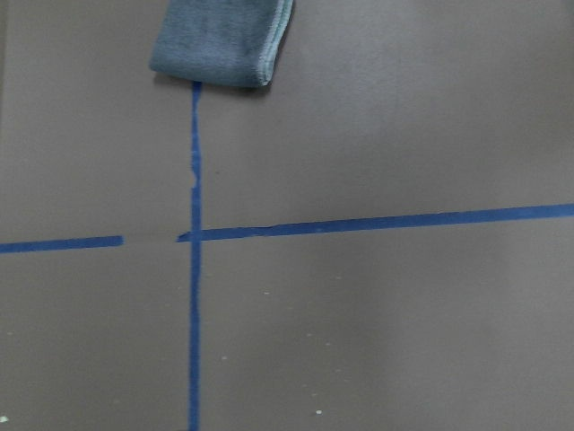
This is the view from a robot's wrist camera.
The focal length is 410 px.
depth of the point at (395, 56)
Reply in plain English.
Close to 37.7 centimeters.
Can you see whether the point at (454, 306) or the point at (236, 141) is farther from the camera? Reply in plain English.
The point at (236, 141) sits farther back.
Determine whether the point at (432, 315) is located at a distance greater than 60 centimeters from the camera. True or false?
false
